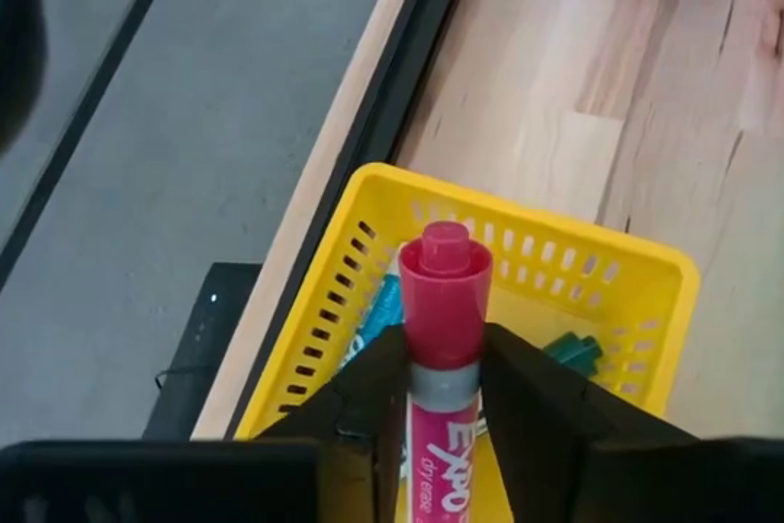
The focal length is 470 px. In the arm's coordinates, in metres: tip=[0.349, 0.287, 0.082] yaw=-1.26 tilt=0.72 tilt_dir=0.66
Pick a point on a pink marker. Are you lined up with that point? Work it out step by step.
Pink marker: pixel (442, 369)
Going straight down, the gripper lands at: (447, 348)
Offset right in the picture ≈ 0.000 m
Offset up in the picture ≈ -0.005 m
Picture right, in the arm's axes = (cos(yaw), sin(yaw)) = (cos(-1.26), sin(-1.26)) = (0.306, -0.952)
Picture up, in the arm's axes = (-sin(yaw), cos(yaw)) = (0.952, 0.306)
Move = offset right × picture right + offset up × picture up = 0.000 × (0.306, -0.952) + (-0.005) × (0.952, 0.306) = (-0.005, -0.002) m
New position = tip + move = (0.349, 0.287) + (-0.005, -0.002) = (0.344, 0.285) m
Length of the move = √((-0.005)² + (-0.002)²) = 0.005 m
Lined up (within 0.02 m)? 0.005 < 0.02, so yes
